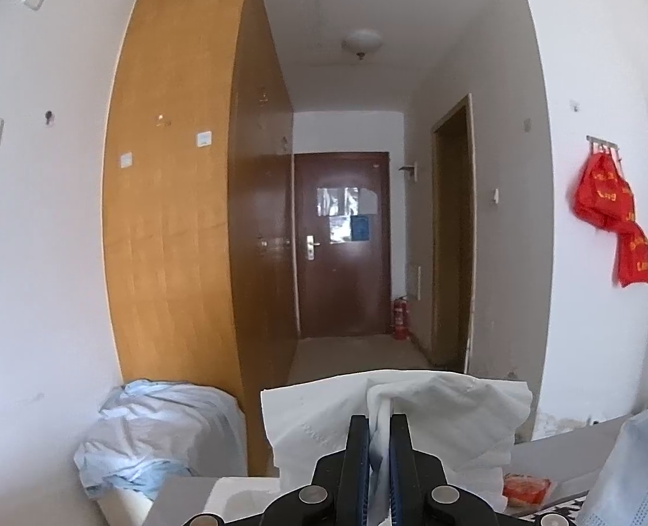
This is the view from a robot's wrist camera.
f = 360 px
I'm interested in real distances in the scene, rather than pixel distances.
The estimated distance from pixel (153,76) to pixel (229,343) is 1.21 m.
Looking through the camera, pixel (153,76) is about 1.27 m away.
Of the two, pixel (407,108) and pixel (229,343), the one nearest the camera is pixel (229,343).
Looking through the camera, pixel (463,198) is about 2.62 m away.
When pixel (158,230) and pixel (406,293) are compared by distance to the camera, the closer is pixel (158,230).
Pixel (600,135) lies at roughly 1.16 m from the camera.
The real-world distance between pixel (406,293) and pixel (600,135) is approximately 2.85 m.
